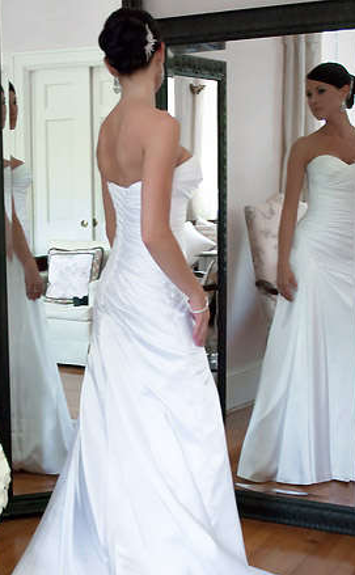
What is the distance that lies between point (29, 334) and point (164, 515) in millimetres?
1341

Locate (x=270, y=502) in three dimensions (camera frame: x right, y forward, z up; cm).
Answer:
(38, 374, -89)

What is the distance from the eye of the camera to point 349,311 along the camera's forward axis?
360 centimetres

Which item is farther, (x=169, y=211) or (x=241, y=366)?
(x=241, y=366)

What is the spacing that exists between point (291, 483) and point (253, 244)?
0.99 m

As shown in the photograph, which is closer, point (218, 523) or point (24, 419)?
point (218, 523)

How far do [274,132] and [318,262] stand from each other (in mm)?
537

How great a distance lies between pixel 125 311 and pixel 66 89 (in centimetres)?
130

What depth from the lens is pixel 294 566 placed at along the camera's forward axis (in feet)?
10.7

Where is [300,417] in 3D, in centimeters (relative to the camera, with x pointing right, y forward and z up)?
(50, 369, -52)

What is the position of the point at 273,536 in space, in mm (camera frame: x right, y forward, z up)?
(379, 3578, -983)

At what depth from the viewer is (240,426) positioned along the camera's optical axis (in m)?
3.77

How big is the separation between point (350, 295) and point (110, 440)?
1356 millimetres

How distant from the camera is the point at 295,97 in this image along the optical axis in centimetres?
359

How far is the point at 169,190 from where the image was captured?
252 centimetres

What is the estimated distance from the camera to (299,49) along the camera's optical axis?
3.57 metres

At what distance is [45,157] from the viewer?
144 inches

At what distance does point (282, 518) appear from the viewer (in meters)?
3.72

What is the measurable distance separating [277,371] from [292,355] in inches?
3.8

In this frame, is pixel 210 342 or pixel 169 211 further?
pixel 210 342

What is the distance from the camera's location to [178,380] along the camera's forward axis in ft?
8.76
